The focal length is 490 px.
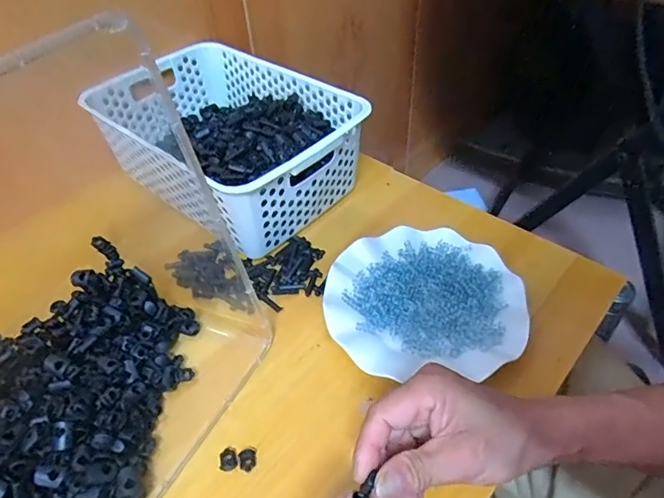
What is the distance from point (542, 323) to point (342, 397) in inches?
7.85

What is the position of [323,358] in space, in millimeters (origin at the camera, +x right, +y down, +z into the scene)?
(-8, 101, 446)

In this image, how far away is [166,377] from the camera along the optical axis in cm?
42.4

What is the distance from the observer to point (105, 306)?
1.420ft

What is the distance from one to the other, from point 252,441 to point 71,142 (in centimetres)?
45.6

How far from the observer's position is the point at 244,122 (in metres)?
0.571

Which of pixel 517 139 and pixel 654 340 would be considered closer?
pixel 654 340

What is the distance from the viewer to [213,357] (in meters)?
0.449

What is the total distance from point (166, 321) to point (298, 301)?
12.9cm

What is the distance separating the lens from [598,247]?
1173 mm

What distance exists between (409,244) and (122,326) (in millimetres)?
290

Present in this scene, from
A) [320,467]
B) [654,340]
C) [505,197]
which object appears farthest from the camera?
[505,197]

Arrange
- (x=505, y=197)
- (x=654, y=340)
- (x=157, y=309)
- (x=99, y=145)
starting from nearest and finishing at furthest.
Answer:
1. (x=157, y=309)
2. (x=99, y=145)
3. (x=654, y=340)
4. (x=505, y=197)

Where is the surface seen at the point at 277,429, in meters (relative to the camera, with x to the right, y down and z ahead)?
(-0.045, 0.150, 0.401)

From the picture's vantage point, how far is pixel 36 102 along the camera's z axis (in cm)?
59.1

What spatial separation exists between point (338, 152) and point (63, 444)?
0.367m

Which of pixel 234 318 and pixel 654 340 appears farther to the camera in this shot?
pixel 654 340

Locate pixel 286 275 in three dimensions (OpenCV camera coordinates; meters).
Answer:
(-0.048, 0.028, 0.508)

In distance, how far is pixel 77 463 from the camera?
14.09 inches

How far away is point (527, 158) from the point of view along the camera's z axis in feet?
4.518

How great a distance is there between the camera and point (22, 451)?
1.153 feet

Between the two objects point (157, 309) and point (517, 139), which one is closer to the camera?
point (157, 309)

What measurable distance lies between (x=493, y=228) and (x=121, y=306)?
1.347ft
